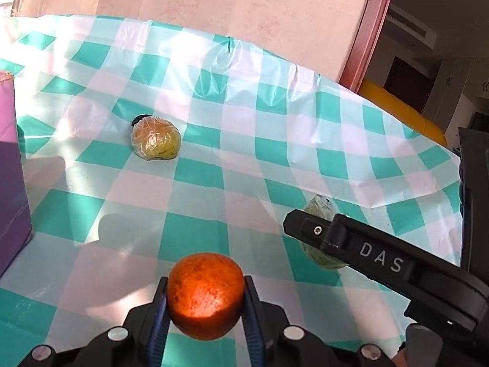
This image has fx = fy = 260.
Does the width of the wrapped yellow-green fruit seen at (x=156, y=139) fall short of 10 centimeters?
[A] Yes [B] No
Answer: A
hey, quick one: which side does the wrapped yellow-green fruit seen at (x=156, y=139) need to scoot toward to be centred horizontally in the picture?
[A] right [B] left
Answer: A
